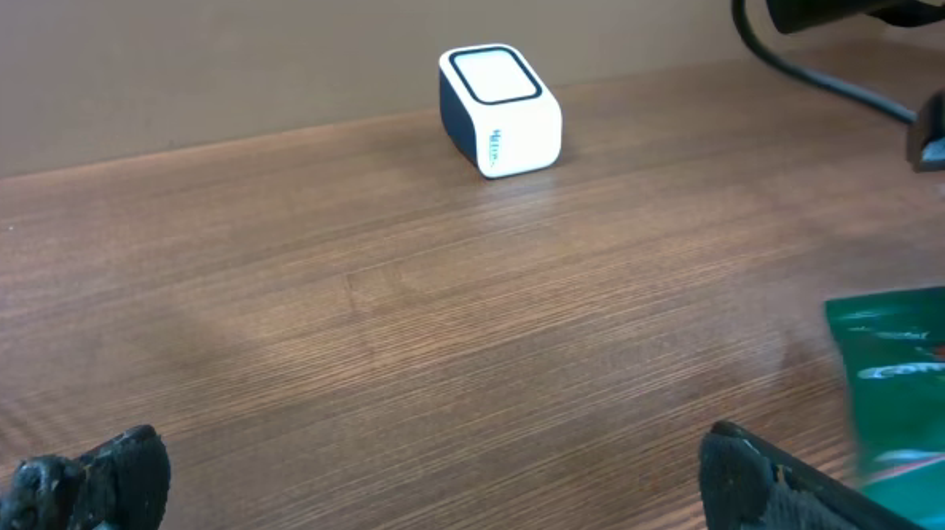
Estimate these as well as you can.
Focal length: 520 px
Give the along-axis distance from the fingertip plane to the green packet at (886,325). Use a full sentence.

Ignoring sideways offset, the green packet at (886,325) is ahead of the fingertips along the tool axis by 20.7 cm.

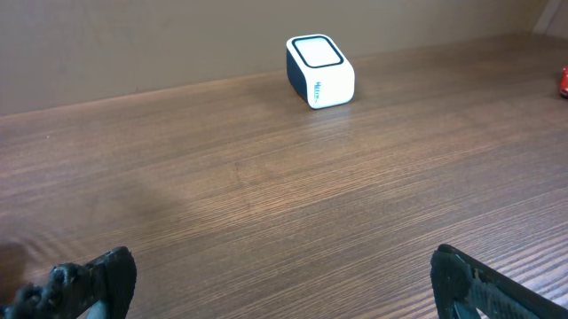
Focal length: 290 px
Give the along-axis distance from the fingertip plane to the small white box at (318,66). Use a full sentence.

Ignoring sideways offset, the small white box at (318,66) is ahead of the fingertips along the tool axis by 41.6 cm.

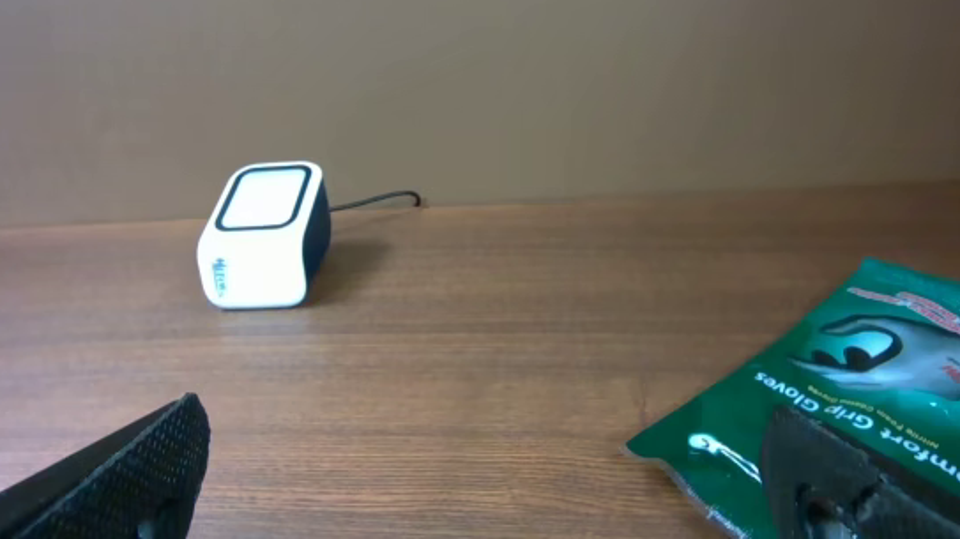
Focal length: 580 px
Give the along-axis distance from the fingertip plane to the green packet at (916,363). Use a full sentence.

Ignoring sideways offset, the green packet at (916,363) is ahead of the fingertips along the tool axis by 20.4 cm.

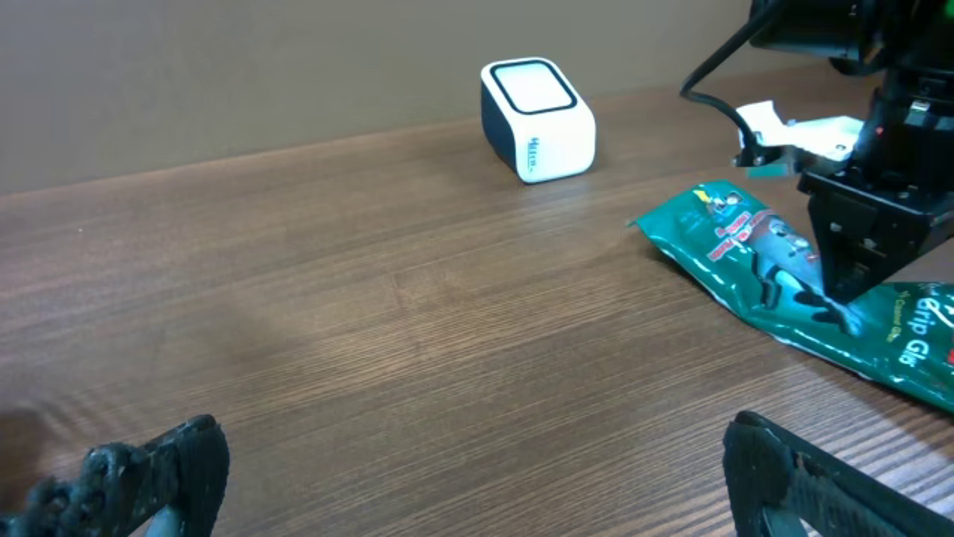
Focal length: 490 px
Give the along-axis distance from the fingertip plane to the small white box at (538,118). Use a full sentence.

Ignoring sideways offset, the small white box at (538,118) is ahead of the fingertips along the tool axis by 40.8 cm.

